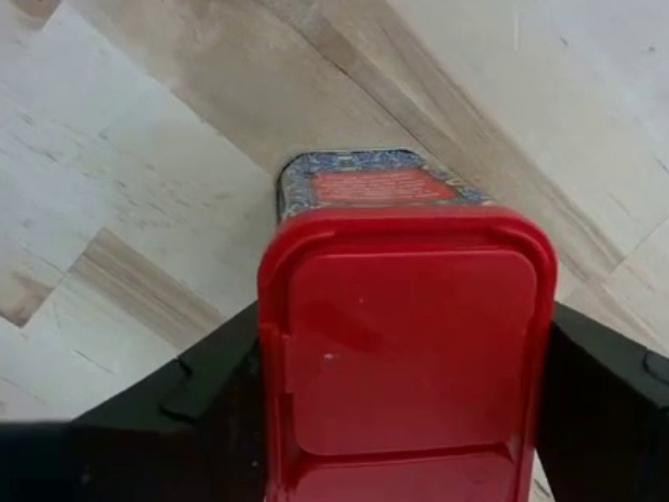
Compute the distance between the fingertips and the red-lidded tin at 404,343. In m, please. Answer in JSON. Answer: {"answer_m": 0.031}
